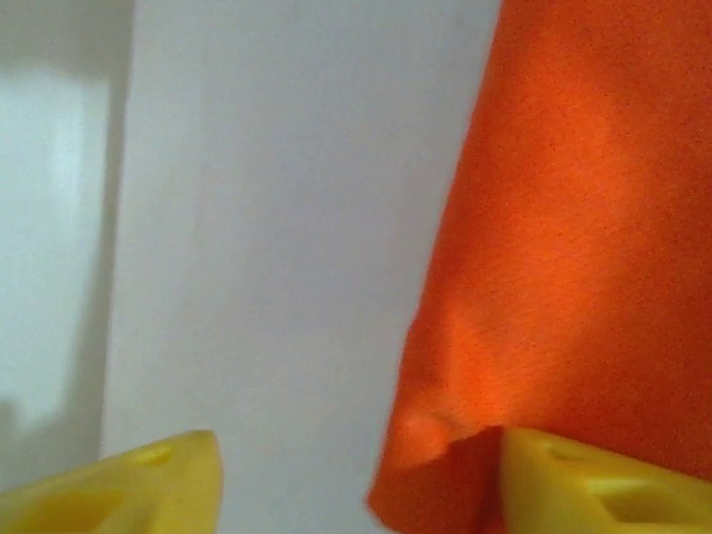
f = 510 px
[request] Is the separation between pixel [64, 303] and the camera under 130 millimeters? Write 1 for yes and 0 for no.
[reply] 0
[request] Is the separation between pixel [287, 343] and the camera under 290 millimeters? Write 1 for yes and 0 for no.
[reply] 1
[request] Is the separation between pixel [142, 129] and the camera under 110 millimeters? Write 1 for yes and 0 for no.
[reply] 0
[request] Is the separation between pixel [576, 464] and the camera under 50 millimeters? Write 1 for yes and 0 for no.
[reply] 0
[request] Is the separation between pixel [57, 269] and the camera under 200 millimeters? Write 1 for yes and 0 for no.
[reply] 0
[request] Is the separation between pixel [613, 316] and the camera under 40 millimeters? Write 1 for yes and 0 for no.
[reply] 0
